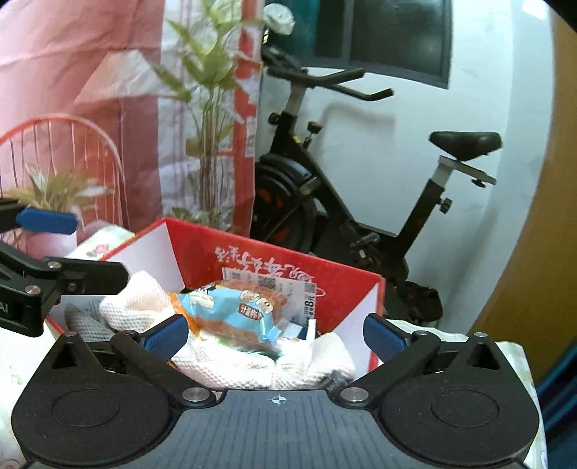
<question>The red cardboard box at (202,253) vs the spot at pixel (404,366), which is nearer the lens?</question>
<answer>The spot at pixel (404,366)</answer>
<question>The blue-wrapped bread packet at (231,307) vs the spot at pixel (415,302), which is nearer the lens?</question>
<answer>The blue-wrapped bread packet at (231,307)</answer>
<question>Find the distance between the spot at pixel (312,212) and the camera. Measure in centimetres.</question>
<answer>~103.7 cm</answer>
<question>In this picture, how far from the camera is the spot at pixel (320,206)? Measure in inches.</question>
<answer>~41.2 in</answer>
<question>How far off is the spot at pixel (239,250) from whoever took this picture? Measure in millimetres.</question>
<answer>~342 mm</answer>
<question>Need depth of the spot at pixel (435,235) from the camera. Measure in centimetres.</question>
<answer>~103.7 cm</answer>
